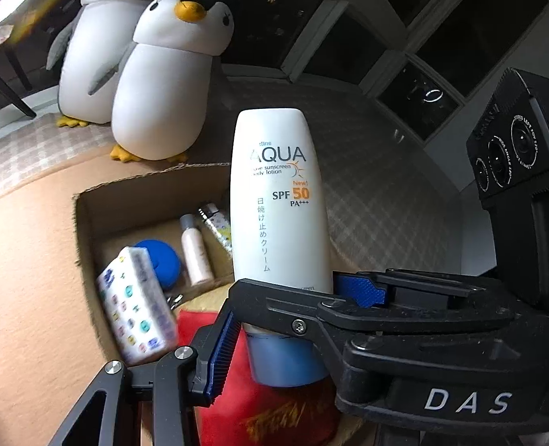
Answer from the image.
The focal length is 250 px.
Which object, pixel (x=402, y=150) or the patterned tissue pack near (x=136, y=308), has more distance to the camera? pixel (x=402, y=150)
Measure pixel (x=402, y=150) to the patterned tissue pack near (x=136, y=308), straight line. Round it. 103 cm
distance the open cardboard box near (x=83, y=223) and the white AQUA sunscreen bottle near (x=280, y=199)
Round it. 18 cm
Between the red pouch near (x=261, y=420) and the blue ball near (x=160, y=259), which is nearer the lens? the red pouch
